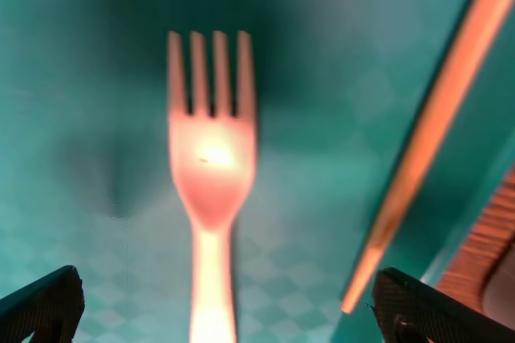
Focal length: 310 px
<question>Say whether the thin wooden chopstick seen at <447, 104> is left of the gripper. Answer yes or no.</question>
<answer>no</answer>
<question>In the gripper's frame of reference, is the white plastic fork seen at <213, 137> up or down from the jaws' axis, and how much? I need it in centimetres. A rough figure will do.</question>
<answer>up by 4</answer>
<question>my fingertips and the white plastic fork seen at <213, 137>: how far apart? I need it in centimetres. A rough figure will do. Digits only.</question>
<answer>4</answer>
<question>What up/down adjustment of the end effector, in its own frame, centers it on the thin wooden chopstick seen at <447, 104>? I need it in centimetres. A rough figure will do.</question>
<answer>up by 5</answer>
